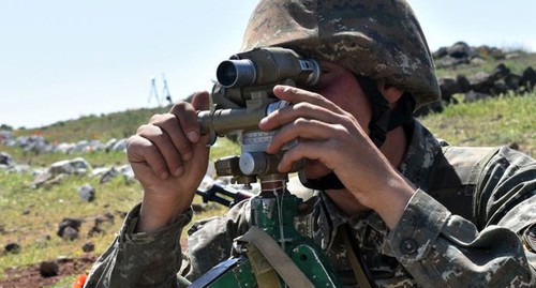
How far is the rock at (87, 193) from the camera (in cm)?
1528.1
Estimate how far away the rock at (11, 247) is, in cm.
1128.9
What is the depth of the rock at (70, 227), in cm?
1185.9
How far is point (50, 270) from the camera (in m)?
9.039
